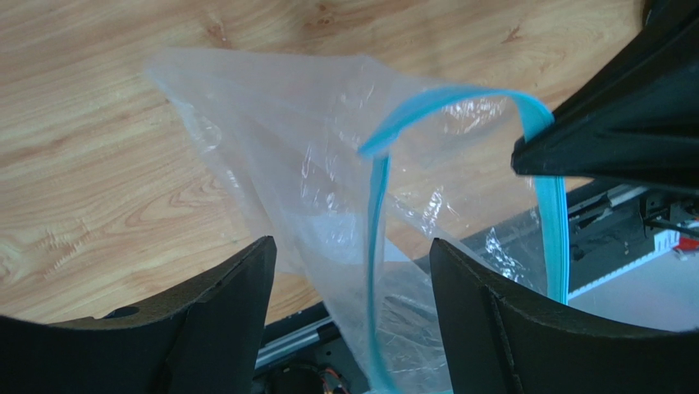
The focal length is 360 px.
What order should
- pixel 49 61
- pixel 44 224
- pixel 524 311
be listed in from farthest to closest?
pixel 44 224, pixel 49 61, pixel 524 311

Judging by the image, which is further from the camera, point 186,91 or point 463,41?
point 463,41

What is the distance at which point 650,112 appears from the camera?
130mm

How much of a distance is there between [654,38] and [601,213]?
41.3 cm

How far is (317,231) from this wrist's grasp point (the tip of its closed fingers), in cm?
22.5

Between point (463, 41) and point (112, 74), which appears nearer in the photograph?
point (112, 74)

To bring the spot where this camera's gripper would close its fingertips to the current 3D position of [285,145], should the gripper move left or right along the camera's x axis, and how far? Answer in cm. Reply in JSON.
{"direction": "left", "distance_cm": 6.5}

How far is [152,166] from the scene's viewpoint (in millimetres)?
312

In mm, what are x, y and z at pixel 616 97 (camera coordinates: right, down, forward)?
(96, -38, 129)

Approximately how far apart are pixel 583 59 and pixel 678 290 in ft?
1.455

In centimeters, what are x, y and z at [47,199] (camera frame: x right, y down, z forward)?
(-26.3, -0.1, 29.9)

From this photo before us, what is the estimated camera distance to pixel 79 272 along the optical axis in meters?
0.326

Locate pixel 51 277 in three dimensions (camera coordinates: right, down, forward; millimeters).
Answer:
(-278, 70, 321)

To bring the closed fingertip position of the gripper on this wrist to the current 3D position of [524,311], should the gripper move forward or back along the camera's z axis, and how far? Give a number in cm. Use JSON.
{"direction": "back", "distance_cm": 7.4}

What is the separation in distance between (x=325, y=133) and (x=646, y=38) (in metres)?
0.252

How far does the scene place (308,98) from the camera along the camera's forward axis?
32.6 cm

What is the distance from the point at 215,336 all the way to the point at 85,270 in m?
0.328

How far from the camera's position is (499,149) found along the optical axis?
1.306 feet

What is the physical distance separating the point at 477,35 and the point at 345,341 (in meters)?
0.364

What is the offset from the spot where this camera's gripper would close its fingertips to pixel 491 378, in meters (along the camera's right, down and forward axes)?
(0.033, 0.024, -0.067)

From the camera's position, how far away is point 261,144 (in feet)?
1.083

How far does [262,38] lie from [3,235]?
27.8 centimetres

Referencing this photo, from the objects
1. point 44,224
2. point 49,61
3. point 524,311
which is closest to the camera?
point 524,311

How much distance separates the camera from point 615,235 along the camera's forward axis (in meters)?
0.485

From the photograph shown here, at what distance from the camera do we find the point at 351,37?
0.319 m

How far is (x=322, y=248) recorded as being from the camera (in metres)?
0.377
